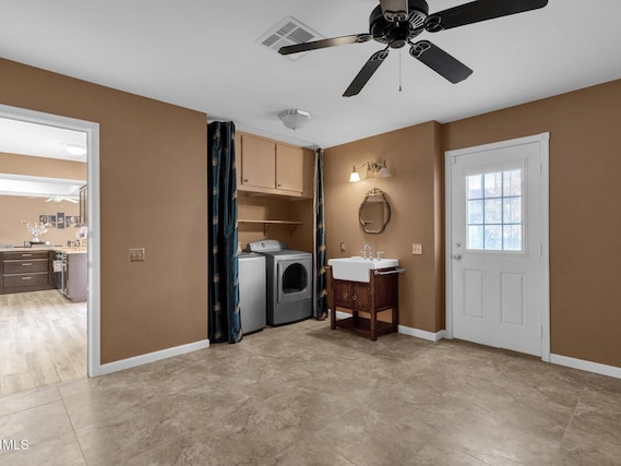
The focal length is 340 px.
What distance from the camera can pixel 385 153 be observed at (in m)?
4.42

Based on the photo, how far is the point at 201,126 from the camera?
3597 millimetres

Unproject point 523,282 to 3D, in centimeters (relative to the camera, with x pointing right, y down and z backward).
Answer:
(212, 49, -351)

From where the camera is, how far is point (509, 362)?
3.29m

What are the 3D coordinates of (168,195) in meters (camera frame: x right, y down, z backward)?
(-1.40, -0.37, -3.33)

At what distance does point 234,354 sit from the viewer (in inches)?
136

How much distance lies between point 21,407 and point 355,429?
2328mm

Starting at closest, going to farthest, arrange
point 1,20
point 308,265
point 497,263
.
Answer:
1. point 1,20
2. point 497,263
3. point 308,265

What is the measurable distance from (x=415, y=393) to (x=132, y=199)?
2.90 meters

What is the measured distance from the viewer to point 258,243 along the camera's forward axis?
4.74m

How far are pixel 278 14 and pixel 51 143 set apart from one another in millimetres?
4545

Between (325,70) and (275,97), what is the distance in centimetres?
70

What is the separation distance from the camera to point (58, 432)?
2.06 metres

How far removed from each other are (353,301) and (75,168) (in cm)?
546

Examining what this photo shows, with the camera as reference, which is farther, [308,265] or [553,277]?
[308,265]

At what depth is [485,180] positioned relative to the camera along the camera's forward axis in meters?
3.78

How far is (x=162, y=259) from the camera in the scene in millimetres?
3280

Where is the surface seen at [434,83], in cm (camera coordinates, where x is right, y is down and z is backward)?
(107, -129, -299)

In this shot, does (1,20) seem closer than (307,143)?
Yes

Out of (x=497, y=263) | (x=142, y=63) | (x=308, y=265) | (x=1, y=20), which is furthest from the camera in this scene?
(x=308, y=265)

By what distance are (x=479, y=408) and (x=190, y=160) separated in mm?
3296

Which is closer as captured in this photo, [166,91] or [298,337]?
[166,91]

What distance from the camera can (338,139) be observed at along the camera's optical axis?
4.71m
